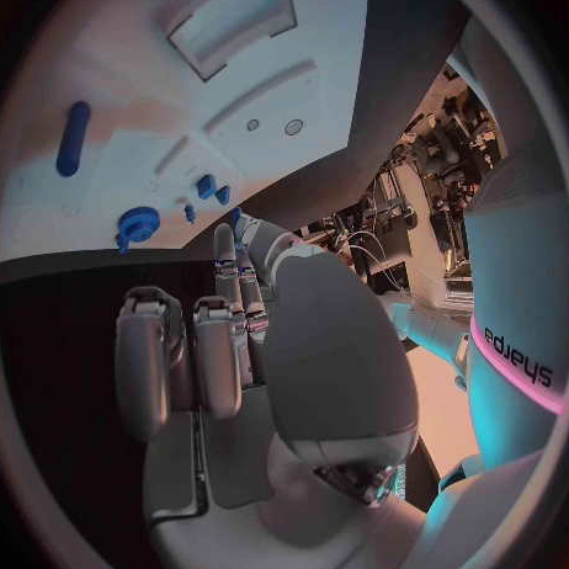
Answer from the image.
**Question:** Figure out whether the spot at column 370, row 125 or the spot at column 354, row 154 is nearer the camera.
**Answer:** It looks like the spot at column 370, row 125 is nearer.

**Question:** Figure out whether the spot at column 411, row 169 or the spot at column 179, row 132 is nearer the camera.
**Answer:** It looks like the spot at column 179, row 132 is nearer.

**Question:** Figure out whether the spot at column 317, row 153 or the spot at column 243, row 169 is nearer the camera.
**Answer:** It looks like the spot at column 243, row 169 is nearer.

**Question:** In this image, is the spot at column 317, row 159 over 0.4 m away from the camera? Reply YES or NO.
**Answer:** NO

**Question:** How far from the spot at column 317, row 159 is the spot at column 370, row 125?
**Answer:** About 0.101 m apart.

